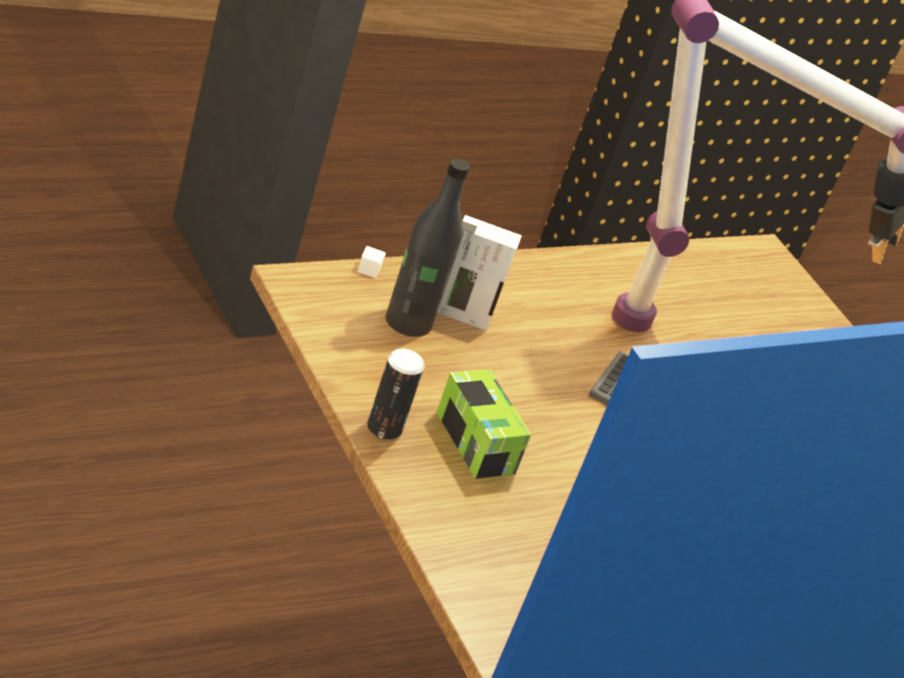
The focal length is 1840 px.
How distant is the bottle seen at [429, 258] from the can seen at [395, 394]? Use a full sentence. In the real scene, the can seen at [395, 394] and the bottle seen at [429, 258] are separated by 0.27 m, point to point.
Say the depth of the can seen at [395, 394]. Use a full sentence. In this image, the depth of the can seen at [395, 394] is roughly 2.58 m.
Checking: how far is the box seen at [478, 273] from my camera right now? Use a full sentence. Along the camera's viewing axis, the box seen at [478, 273] is 2.85 m out.
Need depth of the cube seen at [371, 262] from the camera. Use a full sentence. The cube seen at [371, 262] appears at a camera distance of 2.92 m.
